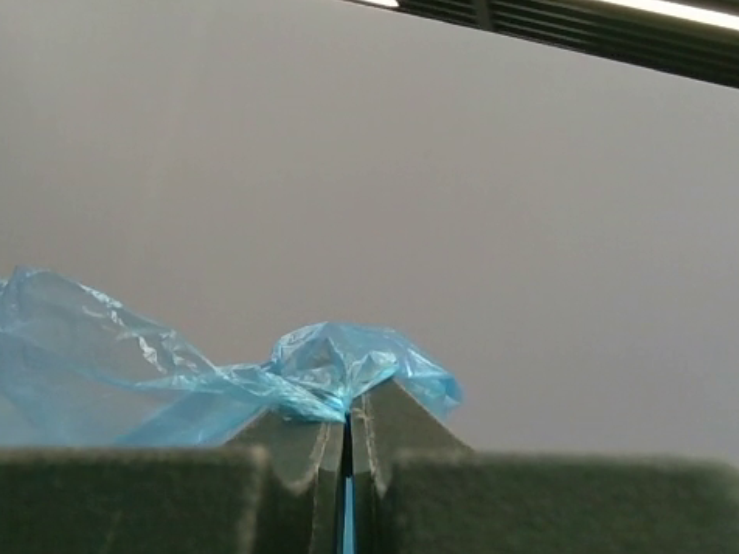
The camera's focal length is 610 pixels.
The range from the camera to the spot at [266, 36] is 28.6 inches.
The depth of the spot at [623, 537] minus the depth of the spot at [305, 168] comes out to -26.8 inches.
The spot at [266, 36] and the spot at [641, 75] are 16.8 inches apart.
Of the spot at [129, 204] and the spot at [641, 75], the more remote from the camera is the spot at [129, 204].
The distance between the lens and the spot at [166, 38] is 29.6 inches.
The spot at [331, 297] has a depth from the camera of 27.6 inches.
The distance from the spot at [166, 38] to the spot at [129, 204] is 8.4 inches.
